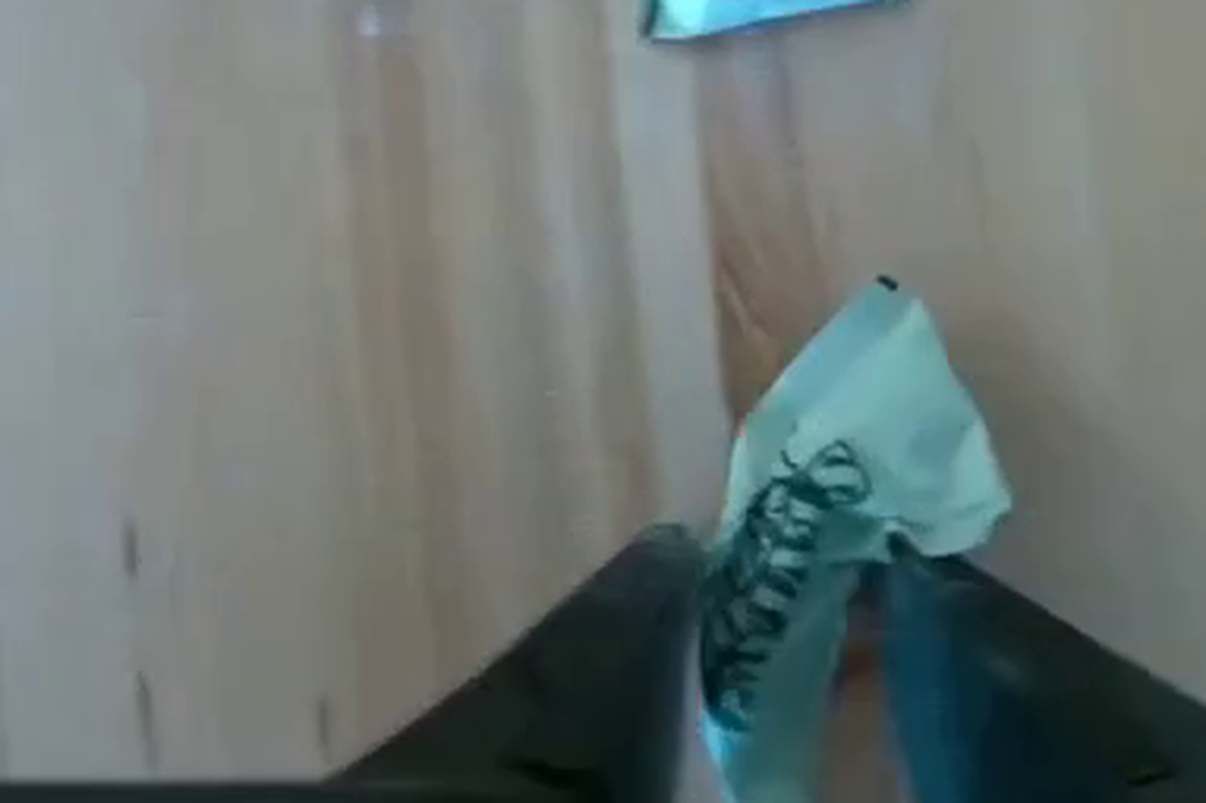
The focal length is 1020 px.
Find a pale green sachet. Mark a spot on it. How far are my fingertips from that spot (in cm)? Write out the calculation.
Where the fingertips would meet: pixel (797, 588), depth: about 11.0 cm
Pale green sachet: pixel (867, 467), depth: about 9.4 cm
Forward = object depth - fingertip depth = 9.4 - 11.0 = -1.6 cm
Right of the fingertips: about 0.5 cm
Down from the fingertips: about -1.4 cm
Straight-line distance = sqrt(forward^2 + right^2 + down^2) = sqrt((-1.6)^2 + 0.5^2 + (-1.4)^2) = 2.2 cm
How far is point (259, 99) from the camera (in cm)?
10.8
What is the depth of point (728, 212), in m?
0.110
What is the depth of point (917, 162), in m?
0.112
